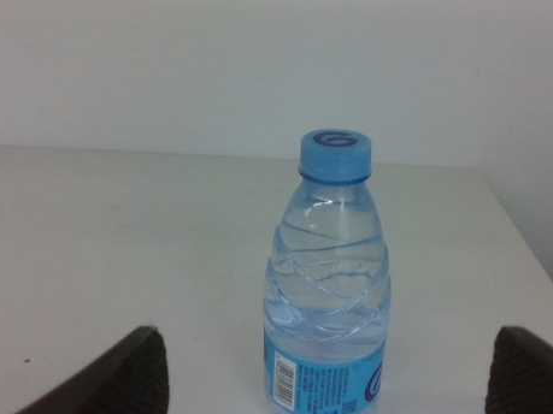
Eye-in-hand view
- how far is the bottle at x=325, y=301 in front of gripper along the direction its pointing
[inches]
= 4.6
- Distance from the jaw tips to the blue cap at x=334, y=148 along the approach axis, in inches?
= 4.9
